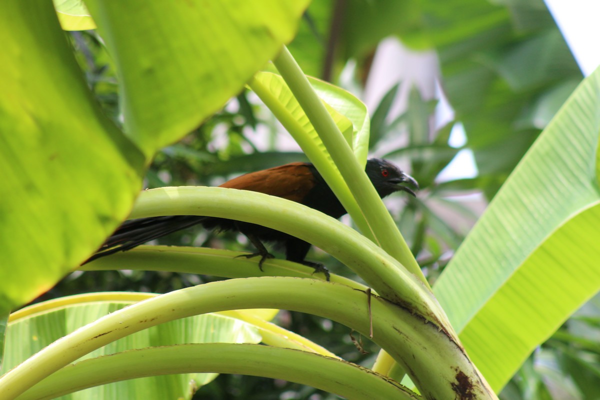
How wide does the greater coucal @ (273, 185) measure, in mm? 103 mm
